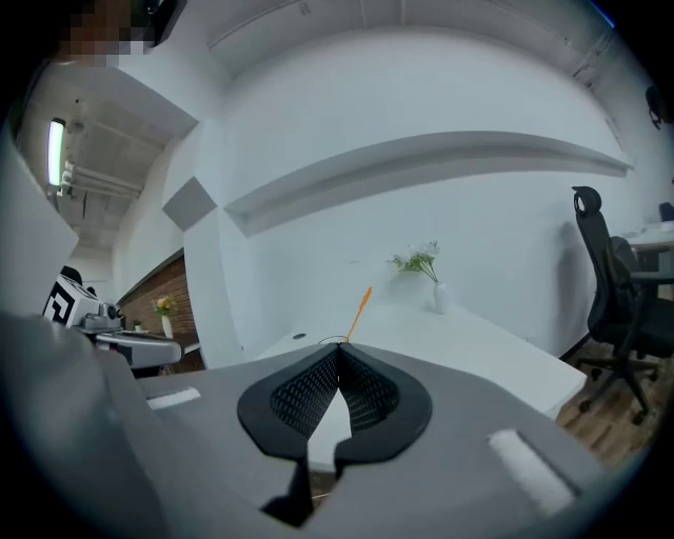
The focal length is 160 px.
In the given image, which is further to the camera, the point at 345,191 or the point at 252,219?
the point at 252,219

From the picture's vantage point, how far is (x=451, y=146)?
591 millimetres

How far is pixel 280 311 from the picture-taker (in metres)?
0.81

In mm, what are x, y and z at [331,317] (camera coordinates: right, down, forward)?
(-34, 250, 751)

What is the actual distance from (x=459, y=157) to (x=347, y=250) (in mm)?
786

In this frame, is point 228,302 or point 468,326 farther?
point 228,302

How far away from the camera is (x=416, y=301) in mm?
664

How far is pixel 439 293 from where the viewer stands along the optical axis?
21.39 inches

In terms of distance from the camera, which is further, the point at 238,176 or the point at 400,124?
the point at 238,176

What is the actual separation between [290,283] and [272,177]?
0.53 metres

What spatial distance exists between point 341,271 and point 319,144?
1.940 feet

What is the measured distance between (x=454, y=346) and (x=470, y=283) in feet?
1.43

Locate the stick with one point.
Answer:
[358,311]

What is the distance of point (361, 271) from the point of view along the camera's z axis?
72.2 cm

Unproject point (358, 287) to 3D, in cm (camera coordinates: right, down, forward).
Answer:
(9.4, 10.1, 72.4)

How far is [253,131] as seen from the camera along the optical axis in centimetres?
69.7

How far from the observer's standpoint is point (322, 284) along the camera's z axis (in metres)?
0.76

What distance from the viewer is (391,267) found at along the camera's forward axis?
693 millimetres
